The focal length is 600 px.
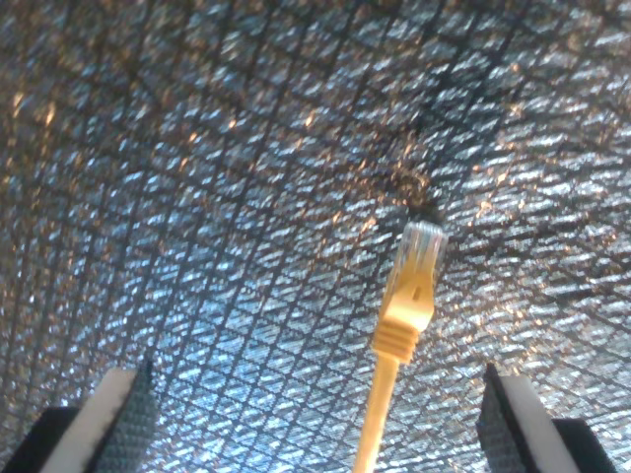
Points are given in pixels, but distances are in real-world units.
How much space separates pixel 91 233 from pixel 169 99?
0.050 m

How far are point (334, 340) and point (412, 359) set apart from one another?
0.083ft

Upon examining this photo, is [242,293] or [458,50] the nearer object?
[458,50]

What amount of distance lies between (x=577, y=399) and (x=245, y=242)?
0.377ft

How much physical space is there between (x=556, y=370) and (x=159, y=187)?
0.131 m

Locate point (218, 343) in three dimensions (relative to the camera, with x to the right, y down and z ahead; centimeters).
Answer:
(-3.4, 3.5, 19.5)

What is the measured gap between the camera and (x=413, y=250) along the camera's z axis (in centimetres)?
16.6

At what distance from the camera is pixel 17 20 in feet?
0.484

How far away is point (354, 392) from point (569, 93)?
113mm

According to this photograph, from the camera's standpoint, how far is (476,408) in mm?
197

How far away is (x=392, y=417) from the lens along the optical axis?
20.2 cm

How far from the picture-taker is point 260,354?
0.195 m

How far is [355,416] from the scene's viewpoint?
0.669 feet

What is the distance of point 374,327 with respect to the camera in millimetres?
186

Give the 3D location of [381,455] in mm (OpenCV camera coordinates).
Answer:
(20, 77, 210)

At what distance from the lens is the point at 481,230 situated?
0.168 m

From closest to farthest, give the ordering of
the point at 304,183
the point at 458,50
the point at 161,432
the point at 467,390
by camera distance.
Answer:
the point at 458,50, the point at 304,183, the point at 467,390, the point at 161,432

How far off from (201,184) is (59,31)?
2.00 inches

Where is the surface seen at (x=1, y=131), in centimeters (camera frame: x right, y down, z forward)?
(-8.6, -2.8, 16.3)

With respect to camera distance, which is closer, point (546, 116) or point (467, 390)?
point (546, 116)

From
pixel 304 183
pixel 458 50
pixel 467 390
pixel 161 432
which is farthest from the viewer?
pixel 161 432

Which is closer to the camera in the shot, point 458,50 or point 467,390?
point 458,50

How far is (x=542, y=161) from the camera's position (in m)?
0.156
